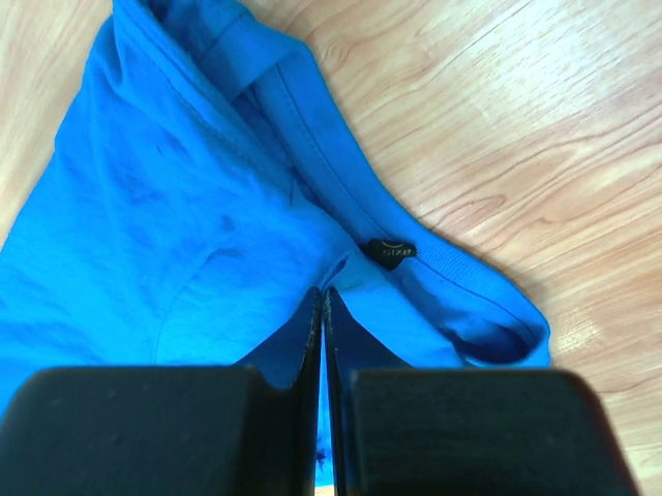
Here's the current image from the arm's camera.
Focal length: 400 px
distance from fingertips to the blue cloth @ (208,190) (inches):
2.3
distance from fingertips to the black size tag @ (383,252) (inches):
1.2
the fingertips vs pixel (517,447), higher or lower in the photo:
higher
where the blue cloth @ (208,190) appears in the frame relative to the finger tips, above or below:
above
